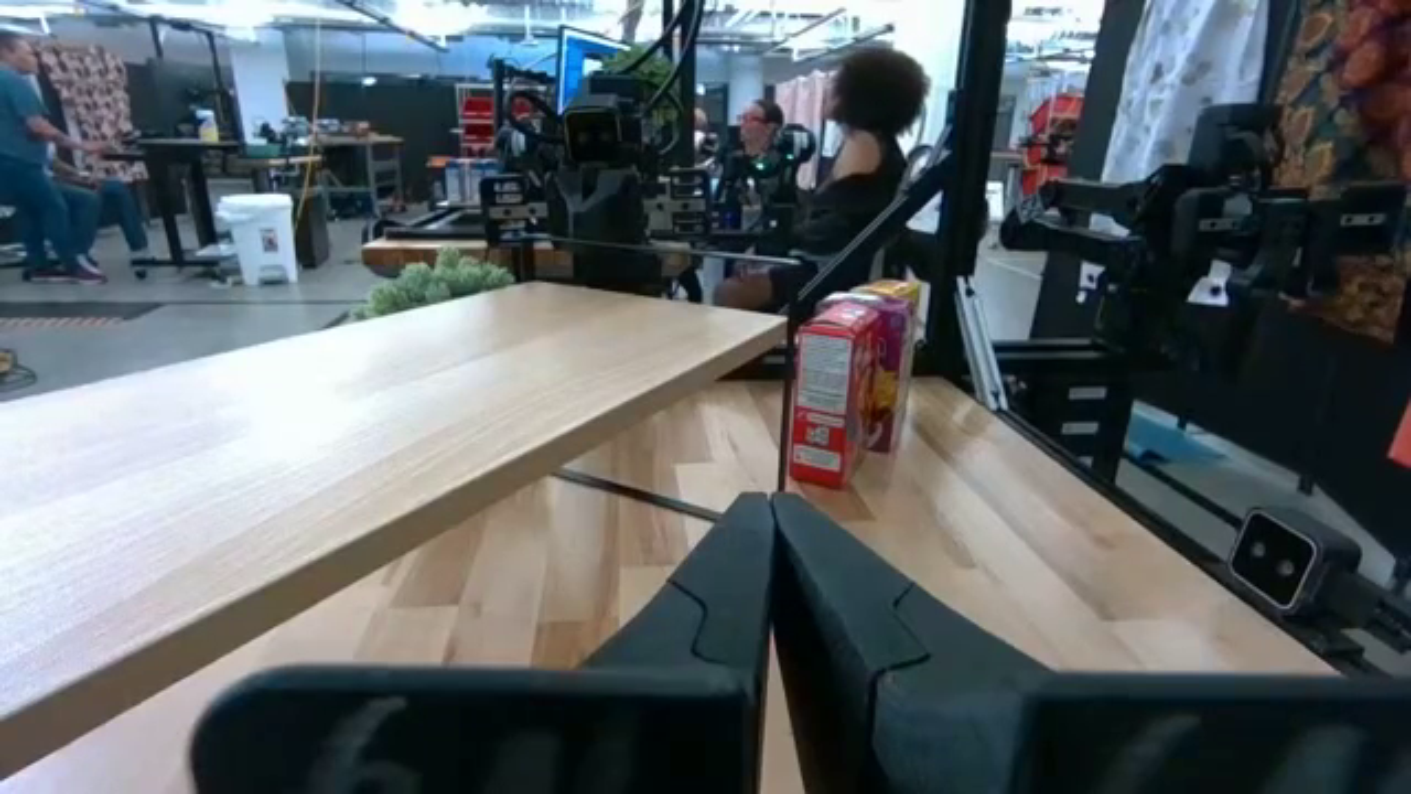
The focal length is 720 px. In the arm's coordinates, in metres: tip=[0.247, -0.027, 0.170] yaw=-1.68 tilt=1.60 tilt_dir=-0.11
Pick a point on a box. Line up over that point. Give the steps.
Box: pixel (830, 422)
Spot straight below the gripper: (768, 748)
Gap right in the picture ~ 0.075 m
Gap up in the picture ~ 0.398 m
Picture right, in the arm's axes = (cos(yaw), sin(yaw)) = (cos(-1.68), sin(-1.68)) = (-0.109, -0.994)
Picture up, in the arm's axes = (-sin(yaw), cos(yaw)) = (0.994, -0.109)
Move = gap right * picture right + gap up * picture up = 0.075 * (-0.109, -0.994) + 0.398 * (0.994, -0.109) = (0.387, -0.118) m
Goal = tip + move = (0.247, -0.027) + (0.387, -0.118) = (0.634, -0.145) m
Length of the move = sqrt(0.387**2 + (-0.118)**2) = 0.405 m
Lined up to begin with (within 0.02 m)? 0.405 >= 0.02, so no
